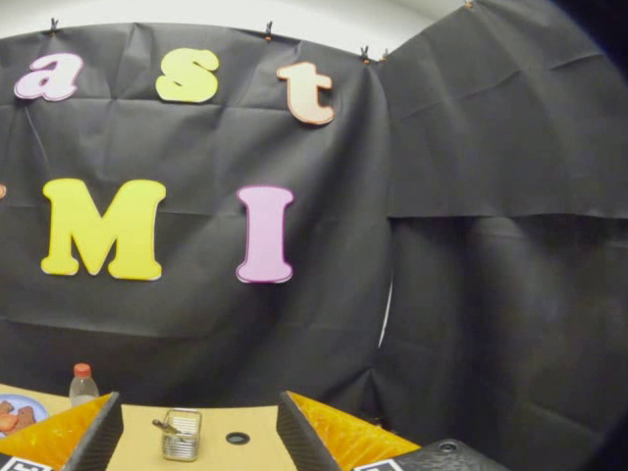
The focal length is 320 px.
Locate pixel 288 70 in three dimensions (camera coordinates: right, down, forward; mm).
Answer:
(-31, -641, 938)

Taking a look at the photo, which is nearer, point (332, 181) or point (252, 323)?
point (252, 323)

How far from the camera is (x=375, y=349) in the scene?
987 millimetres

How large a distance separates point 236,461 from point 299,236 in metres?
0.692

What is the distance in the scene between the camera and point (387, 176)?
101.3 centimetres

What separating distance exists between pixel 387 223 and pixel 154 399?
959 mm

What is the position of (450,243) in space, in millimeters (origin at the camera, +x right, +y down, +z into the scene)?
(385, 17, 809)

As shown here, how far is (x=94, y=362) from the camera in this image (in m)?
0.659

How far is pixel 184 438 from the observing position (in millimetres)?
453

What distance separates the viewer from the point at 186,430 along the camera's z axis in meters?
0.472

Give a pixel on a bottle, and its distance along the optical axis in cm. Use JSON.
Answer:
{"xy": [83, 383], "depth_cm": 39.5}

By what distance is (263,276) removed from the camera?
2.889ft

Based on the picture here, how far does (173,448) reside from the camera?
0.431 m

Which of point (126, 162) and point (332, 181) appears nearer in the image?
point (126, 162)

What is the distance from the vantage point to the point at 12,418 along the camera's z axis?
315mm

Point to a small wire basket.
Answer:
[187, 436]

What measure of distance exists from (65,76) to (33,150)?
1.042 ft

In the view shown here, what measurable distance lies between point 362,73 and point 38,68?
1140 millimetres
